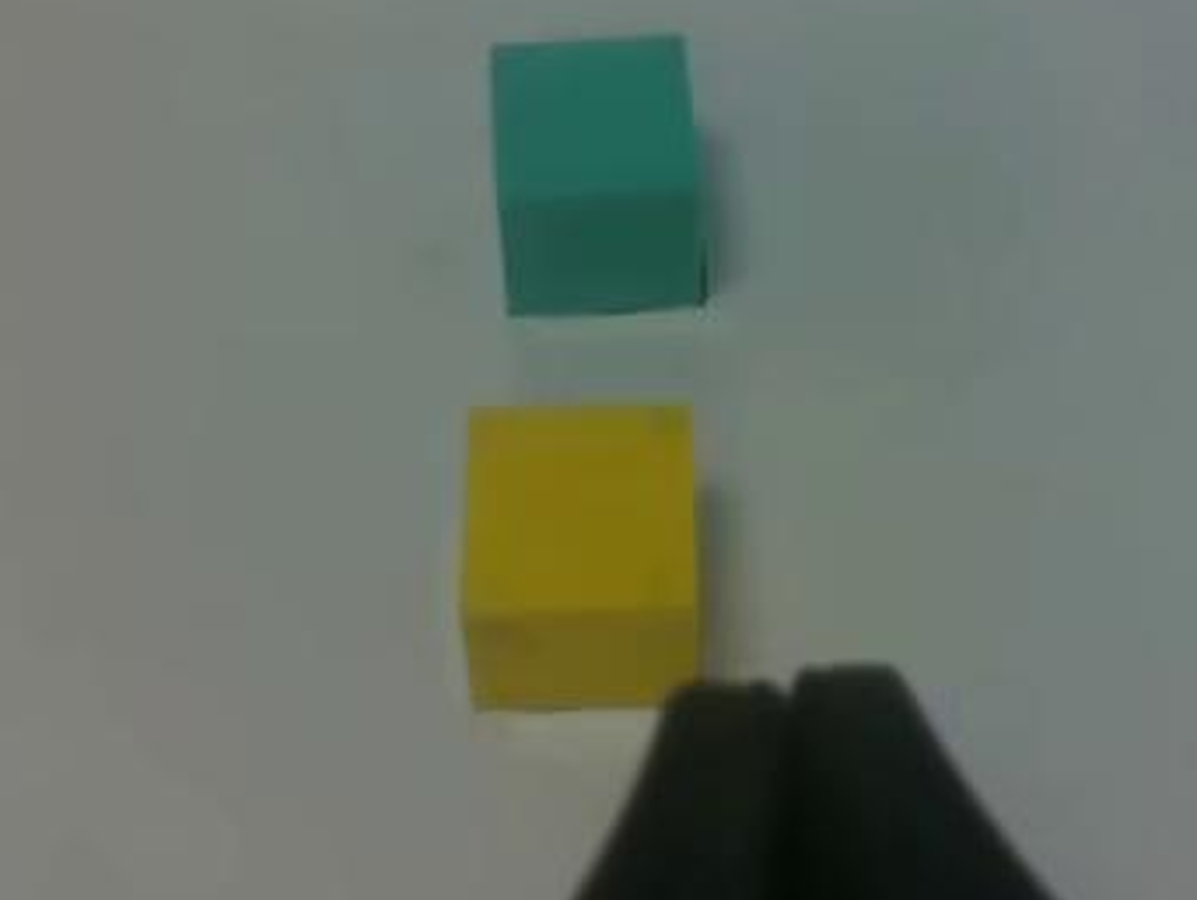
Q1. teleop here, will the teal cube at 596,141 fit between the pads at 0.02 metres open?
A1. No

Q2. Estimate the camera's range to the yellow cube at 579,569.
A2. Roughly 36.1 centimetres

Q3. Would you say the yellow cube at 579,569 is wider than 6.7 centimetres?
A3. No

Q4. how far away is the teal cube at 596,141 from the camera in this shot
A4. Roughly 41.9 centimetres

